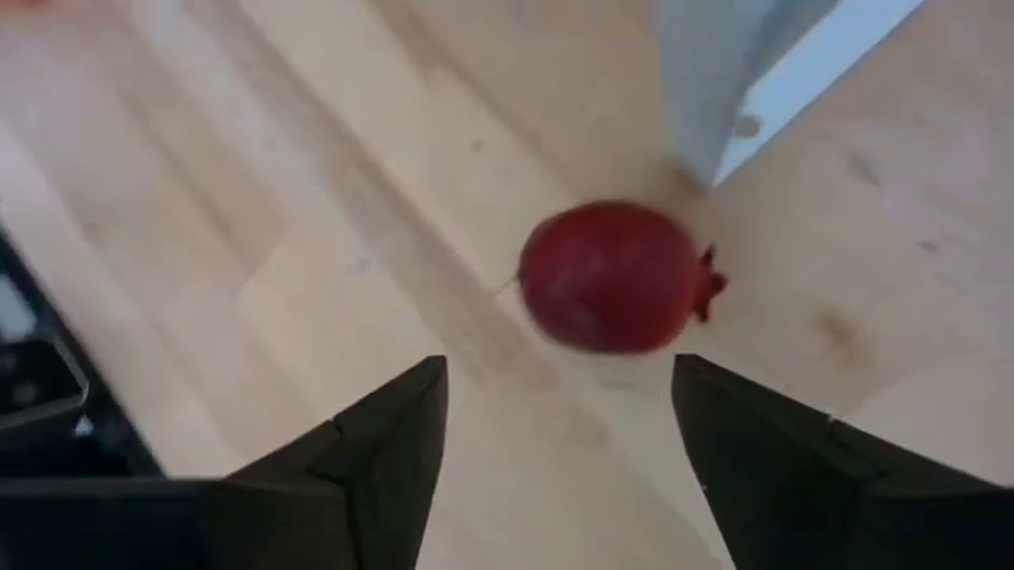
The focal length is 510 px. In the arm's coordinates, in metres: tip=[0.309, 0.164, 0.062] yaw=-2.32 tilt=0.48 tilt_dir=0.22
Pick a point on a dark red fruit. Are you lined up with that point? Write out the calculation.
Dark red fruit: pixel (618, 282)
Spot straight below the gripper: (589, 356)
Error right in the image: about 0.008 m
Error up in the image: about 0.018 m
Image right, in the arm's axes = (cos(yaw), sin(yaw)) = (cos(-2.32), sin(-2.32)) = (-0.681, -0.732)
Image up, in the arm's axes = (-sin(yaw), cos(yaw)) = (0.732, -0.681)
Move = error right * image right + error up * image up = 0.008 * (-0.681, -0.732) + 0.018 * (0.732, -0.681) = (0.008, -0.018) m
Target = tip + move = (0.309, 0.164) + (0.008, -0.018) = (0.317, 0.146) m
Distance to move = sqrt(0.008^2 + (-0.018)^2) = 0.01970 m
Lined up (within 0.02 m)? 0.01970 < 0.02, so yes
